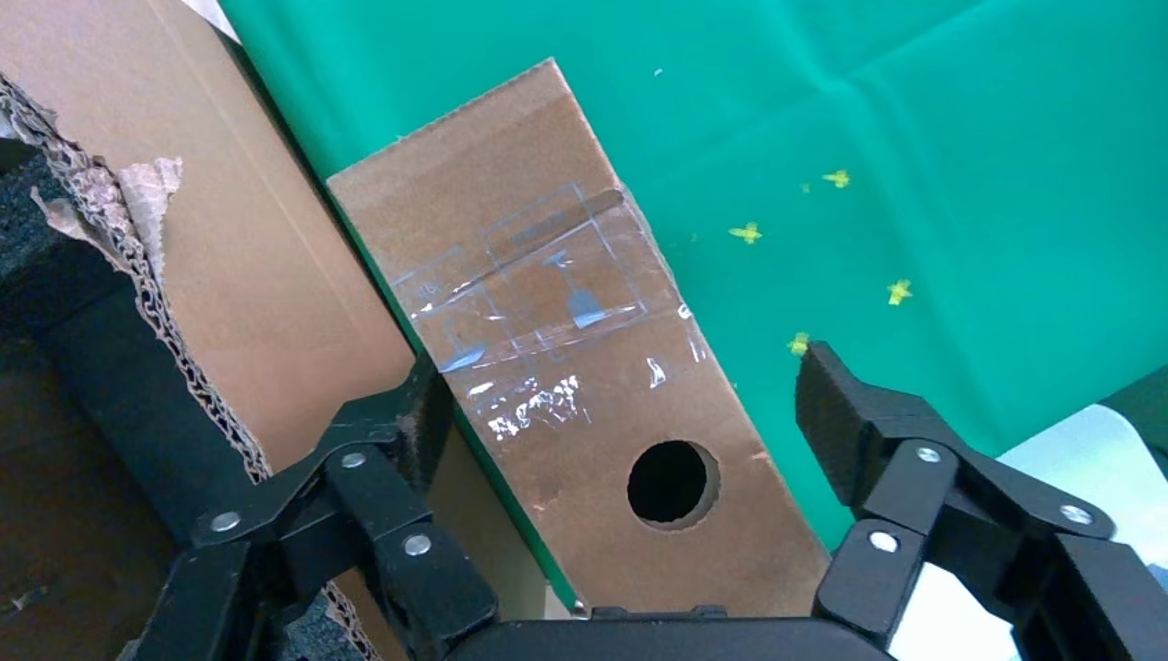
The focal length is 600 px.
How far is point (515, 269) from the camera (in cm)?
12.2
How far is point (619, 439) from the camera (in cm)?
12.7
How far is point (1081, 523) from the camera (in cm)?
9.2
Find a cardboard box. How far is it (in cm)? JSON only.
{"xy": [492, 212], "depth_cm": 12.0}
